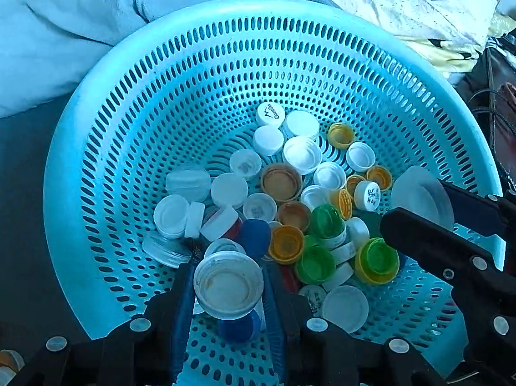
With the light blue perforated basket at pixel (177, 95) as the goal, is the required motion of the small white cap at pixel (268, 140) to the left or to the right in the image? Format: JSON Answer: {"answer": "left"}
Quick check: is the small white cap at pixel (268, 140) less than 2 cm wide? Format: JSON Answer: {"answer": false}
